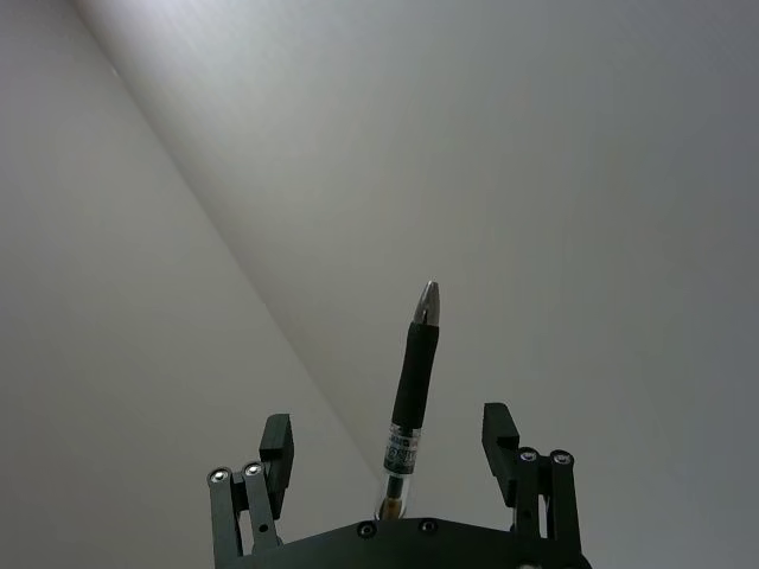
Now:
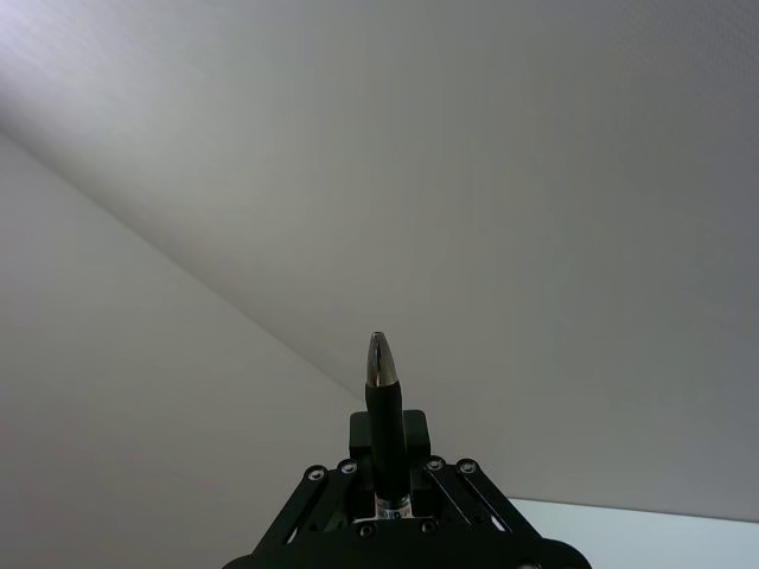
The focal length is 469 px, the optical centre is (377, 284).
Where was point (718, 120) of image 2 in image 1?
[752, 227]
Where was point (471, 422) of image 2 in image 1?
[446, 479]
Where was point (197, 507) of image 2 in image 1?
[158, 471]
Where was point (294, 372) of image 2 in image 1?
[294, 380]
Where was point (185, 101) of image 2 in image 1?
[301, 99]
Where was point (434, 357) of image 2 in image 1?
[433, 399]
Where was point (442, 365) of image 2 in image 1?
[438, 409]
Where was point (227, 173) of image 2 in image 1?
[310, 171]
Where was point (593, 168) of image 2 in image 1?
[635, 245]
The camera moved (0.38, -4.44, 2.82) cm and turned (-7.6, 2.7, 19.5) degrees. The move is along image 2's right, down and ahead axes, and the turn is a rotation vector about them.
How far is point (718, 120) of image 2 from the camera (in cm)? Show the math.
In image 1: (752, 227)
Lens distortion: small
Without the rotation = (752, 227) rotated by (7.6, -2.7, -19.5) degrees = (682, 46)
Shift in y = 46 - 120 = -74 px
Pixels from centre = 46 - 284 = -238 px
Depth = (focal length * move down - pixels from centre * move ahead) / shift = (469 * (-4.44) - (-238) * 2.82) / (-74) = (-2082.36 - (-671.16)) / (-74) = -1411.2 / (-74) = 19.1 cm
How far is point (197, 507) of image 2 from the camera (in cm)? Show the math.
In image 1: (158, 471)
Lens distortion: small
Without the rotation = (158, 471) rotated by (7.6, -2.7, -19.5) degrees = (206, 469)
Shift in y = 469 - 507 = -38 px
Pixels from centre = 469 - 284 = 185 px
Depth = (focal length * move down - pixels from centre * move ahead) / shift = (469 * (-4.44) - 185 * 2.82) / (-38) = (-2082.36 - 521.7) / (-38) = -2604.06 / (-38) = 68.5 cm
